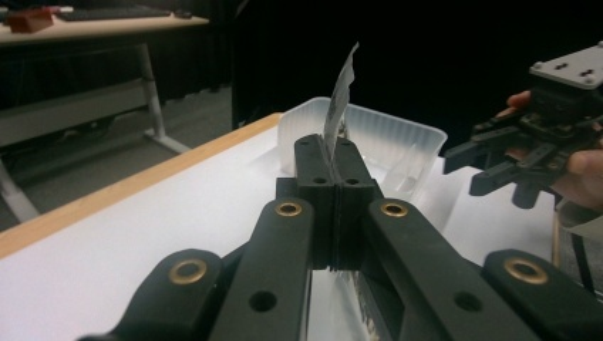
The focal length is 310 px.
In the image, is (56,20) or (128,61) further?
(128,61)

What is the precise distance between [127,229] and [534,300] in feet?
1.389

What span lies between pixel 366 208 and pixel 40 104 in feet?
5.838

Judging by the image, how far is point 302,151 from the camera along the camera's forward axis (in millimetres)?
113

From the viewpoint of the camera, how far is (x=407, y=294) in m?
0.057

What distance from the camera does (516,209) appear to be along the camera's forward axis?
0.466 metres

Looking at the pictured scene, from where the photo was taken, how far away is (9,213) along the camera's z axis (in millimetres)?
1291

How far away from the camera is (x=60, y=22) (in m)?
1.126

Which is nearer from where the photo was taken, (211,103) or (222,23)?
(222,23)

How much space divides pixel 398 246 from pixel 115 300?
0.333m

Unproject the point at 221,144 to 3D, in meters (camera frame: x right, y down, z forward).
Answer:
(-0.158, -0.052, 0.607)

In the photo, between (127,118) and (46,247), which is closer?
(46,247)

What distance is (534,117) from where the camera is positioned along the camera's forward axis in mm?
312

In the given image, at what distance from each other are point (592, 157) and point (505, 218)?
8.08 inches

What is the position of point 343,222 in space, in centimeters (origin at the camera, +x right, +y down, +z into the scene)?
(1.2, 1.5, 8.9)

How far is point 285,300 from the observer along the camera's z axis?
50mm

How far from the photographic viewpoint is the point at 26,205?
130.8 cm
